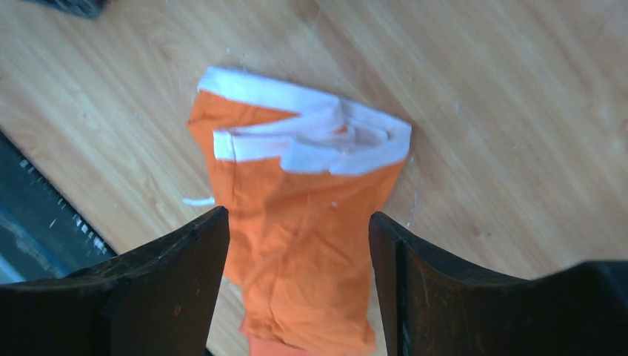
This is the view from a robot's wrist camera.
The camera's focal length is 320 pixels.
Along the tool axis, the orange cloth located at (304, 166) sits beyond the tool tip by 4.4 centimeters.
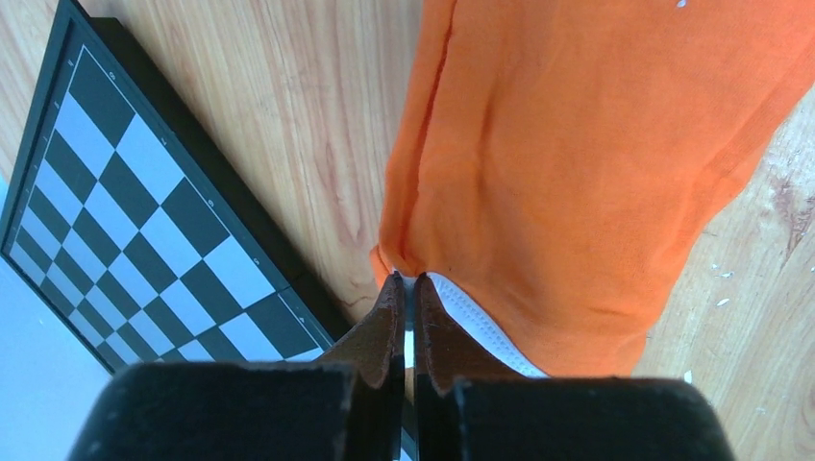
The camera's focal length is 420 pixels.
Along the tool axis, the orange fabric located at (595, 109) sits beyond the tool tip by 2.0 centimeters.
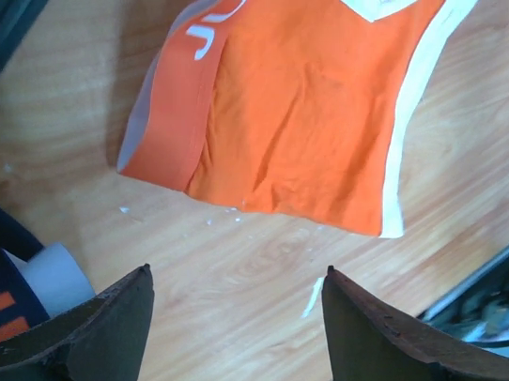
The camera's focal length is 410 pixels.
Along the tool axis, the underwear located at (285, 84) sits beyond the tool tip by 10.0 centimeters.
